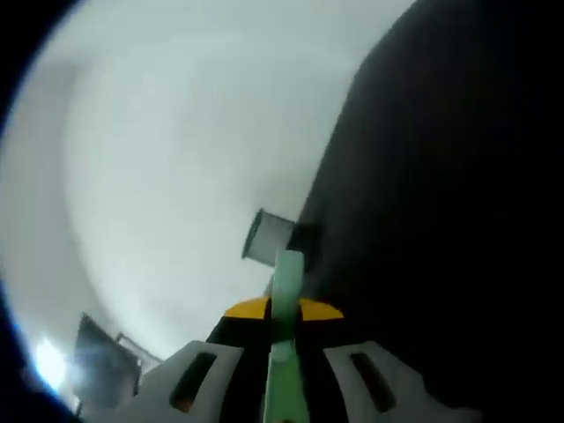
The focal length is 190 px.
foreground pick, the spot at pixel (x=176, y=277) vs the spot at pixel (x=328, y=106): spot at pixel (x=328, y=106)
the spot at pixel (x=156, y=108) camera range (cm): 45
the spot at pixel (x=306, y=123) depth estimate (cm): 46
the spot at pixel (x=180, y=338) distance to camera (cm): 100
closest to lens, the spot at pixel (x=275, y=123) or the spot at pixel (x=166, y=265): spot at pixel (x=275, y=123)
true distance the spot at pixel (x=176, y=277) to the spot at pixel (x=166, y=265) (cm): 7
